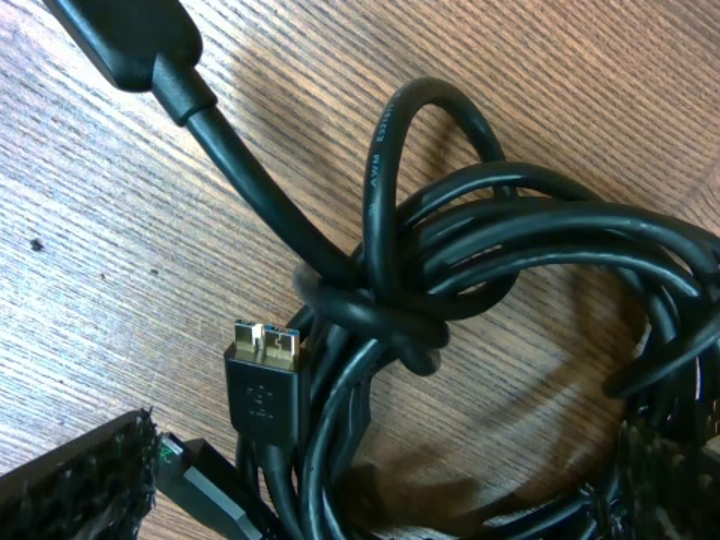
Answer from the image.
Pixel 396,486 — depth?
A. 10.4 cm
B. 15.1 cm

B.

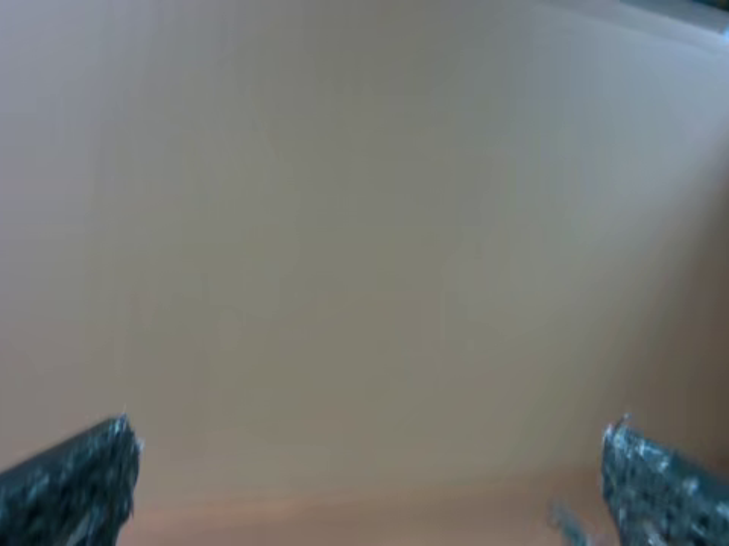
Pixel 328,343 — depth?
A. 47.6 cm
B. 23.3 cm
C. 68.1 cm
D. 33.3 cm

C.

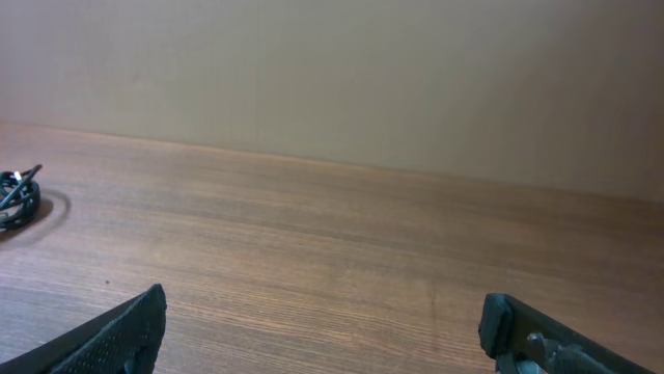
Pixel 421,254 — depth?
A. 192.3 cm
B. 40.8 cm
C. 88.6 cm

B.

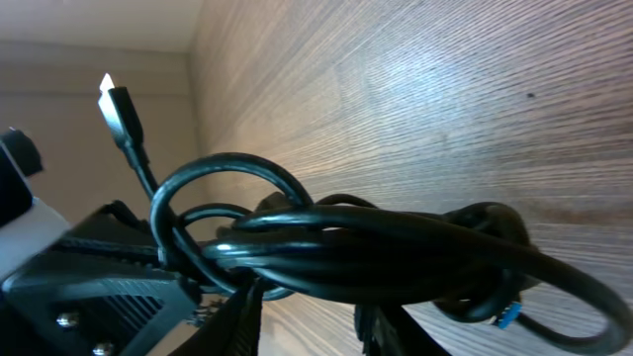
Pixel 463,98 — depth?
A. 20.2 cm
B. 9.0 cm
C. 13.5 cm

A.

